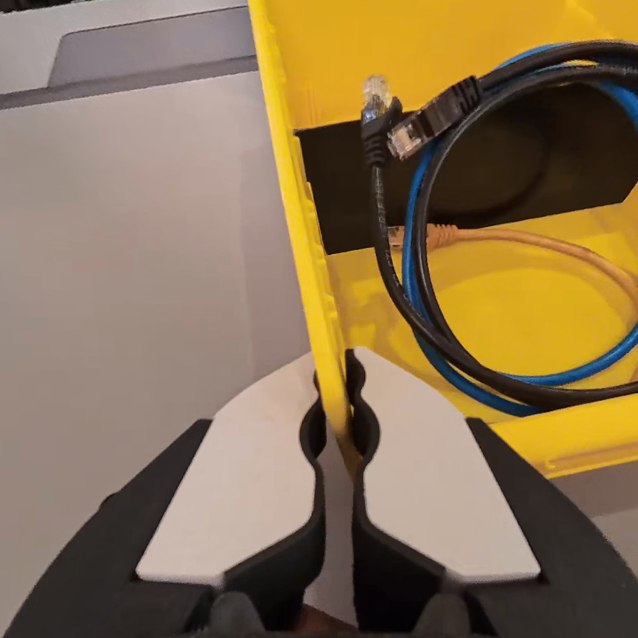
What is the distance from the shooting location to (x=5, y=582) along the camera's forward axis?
0.558 ft

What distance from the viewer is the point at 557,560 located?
57 millimetres

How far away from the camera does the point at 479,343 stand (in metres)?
0.206

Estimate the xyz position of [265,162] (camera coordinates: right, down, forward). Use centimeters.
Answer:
(-3.6, -10.8, 31.7)

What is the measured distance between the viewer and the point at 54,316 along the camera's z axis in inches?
10.05

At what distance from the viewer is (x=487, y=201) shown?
23.3cm

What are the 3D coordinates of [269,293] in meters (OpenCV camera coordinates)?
(-0.027, -0.012, 0.246)

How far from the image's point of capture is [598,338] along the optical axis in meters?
0.199

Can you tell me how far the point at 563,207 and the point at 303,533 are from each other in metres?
0.252

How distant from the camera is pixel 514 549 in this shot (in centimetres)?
5.9

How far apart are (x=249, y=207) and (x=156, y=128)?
0.124 meters

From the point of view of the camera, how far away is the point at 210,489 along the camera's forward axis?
0.074 m

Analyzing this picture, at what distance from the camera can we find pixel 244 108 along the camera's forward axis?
359 millimetres

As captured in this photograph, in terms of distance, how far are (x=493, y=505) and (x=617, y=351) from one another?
16.2 cm

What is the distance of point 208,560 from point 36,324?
0.244 m

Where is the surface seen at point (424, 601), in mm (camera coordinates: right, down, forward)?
(18, 47, 60)
